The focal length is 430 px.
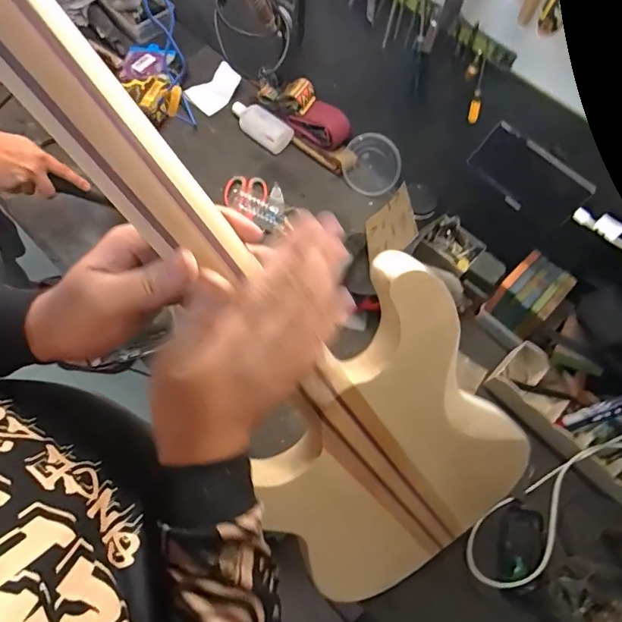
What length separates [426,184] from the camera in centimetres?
77.3

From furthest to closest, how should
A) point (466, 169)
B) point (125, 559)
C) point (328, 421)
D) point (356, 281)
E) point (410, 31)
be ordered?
point (356, 281), point (466, 169), point (410, 31), point (328, 421), point (125, 559)

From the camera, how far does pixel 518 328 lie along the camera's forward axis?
28.15 inches

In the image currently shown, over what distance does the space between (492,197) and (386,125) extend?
25.0 cm

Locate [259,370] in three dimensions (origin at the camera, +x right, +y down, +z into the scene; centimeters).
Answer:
(-3.5, 4.1, 29.3)

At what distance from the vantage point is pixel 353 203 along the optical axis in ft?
2.973

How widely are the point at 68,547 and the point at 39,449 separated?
7.8 centimetres

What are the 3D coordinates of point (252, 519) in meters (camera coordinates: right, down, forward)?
(-0.041, 0.146, 0.302)

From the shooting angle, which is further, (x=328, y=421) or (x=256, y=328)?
(x=328, y=421)

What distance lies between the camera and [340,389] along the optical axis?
36.8 cm

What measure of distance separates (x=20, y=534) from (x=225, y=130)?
872 millimetres

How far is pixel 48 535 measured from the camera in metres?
0.229

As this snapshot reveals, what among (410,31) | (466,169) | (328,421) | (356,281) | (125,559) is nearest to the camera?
(125,559)

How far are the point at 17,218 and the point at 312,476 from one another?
763mm

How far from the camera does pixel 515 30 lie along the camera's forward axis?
21.28 inches

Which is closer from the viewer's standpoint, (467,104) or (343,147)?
(467,104)

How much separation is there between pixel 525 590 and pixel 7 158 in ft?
3.233

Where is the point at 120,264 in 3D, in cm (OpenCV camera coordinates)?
(-12.2, -3.0, 27.7)

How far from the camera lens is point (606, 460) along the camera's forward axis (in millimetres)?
674

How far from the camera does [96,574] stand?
0.235 m

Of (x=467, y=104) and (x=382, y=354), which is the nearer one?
(x=382, y=354)

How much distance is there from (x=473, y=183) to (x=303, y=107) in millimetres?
383

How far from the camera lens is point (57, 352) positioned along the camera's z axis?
0.300 m
